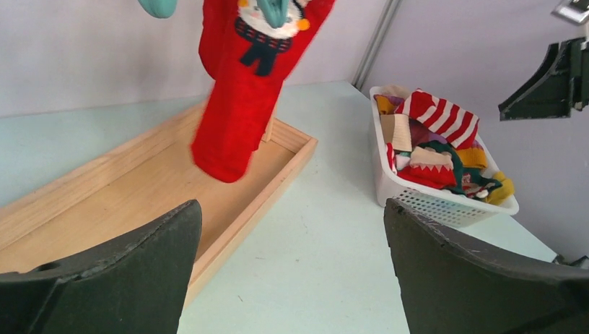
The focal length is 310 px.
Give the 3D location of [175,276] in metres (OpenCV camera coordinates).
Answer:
(-0.045, 0.041, 0.115)

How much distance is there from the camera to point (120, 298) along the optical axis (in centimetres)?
8.0

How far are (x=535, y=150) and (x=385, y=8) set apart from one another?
1.741 feet

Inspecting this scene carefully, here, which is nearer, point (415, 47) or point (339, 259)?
point (339, 259)

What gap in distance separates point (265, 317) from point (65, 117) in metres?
0.503

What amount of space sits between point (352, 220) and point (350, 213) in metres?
0.015

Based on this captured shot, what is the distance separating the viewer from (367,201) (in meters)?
0.610

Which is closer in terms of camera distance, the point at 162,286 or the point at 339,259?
the point at 162,286

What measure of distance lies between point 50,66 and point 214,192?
1.129 feet

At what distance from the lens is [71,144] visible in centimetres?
52.0

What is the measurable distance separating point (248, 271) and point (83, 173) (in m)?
0.267

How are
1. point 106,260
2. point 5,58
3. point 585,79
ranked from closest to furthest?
point 106,260 < point 585,79 < point 5,58

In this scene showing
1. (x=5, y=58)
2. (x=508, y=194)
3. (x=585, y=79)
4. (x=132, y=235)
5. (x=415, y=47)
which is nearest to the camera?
(x=132, y=235)

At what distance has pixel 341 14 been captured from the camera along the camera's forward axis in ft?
2.614

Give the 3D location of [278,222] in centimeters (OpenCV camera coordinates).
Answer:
(-2.7, 9.2, 51.6)

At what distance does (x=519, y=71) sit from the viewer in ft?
2.229

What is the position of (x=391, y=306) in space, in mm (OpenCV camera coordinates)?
(145, 207, 458)

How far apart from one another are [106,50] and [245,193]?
1.159 feet

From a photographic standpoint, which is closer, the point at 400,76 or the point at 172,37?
the point at 172,37

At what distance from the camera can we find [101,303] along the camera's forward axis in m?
0.073

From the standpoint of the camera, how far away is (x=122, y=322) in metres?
0.081

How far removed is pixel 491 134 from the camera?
2.470 feet

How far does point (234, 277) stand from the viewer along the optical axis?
0.428m
